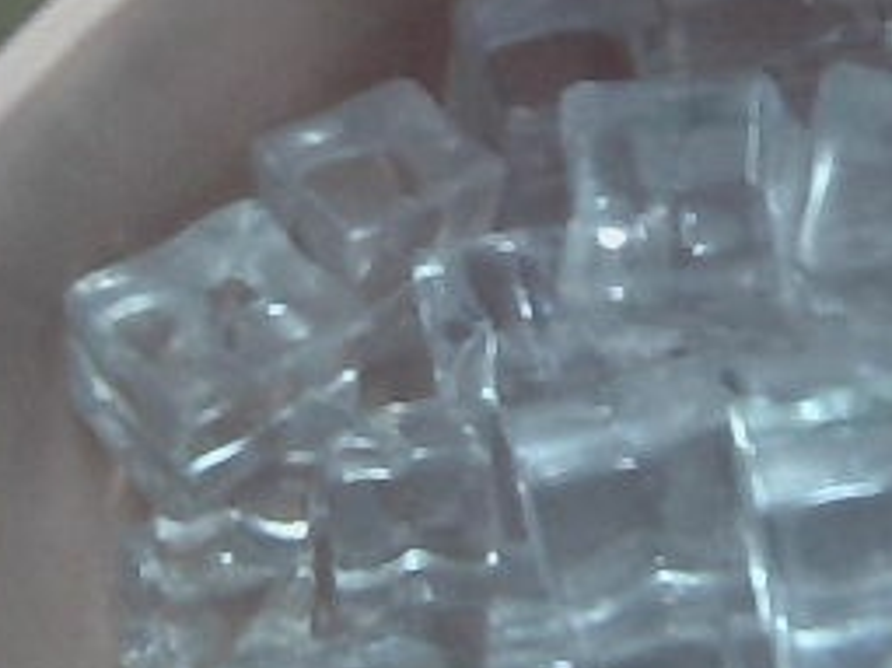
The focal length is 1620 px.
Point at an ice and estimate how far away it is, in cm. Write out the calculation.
Pixel: (204, 340)
Endpoints: (95, 428), (316, 267)
Apparent size = sqrt((316 - 95)^2 + (428 - 267)^2) = 273 px
Real size: about 2.9 cm
Distance from the camera = focal length * real size / apparent size = 1620 * 2.9 / 273 = 17.2 cm
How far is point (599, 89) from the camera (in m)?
0.160
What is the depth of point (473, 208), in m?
0.173
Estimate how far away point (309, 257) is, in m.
0.175
